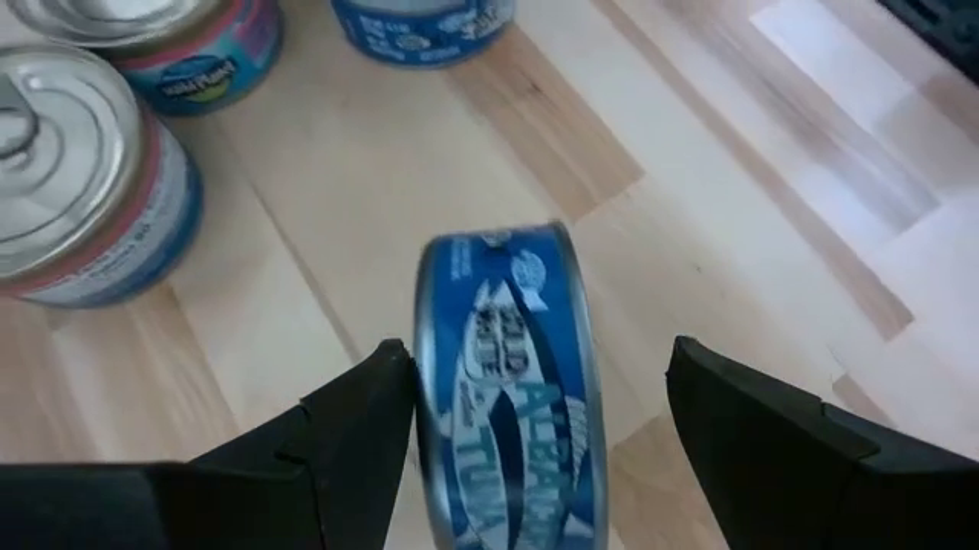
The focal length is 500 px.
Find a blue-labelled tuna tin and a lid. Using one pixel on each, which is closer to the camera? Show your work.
Blue-labelled tuna tin: at (511, 433), depth ≈ 9.1 cm
Lid: at (69, 112), depth ≈ 16.0 cm
Depths: 9.1 < 16.0
Answer: blue-labelled tuna tin
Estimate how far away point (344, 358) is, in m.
0.18
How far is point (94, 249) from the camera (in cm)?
15.3
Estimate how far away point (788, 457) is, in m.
0.07
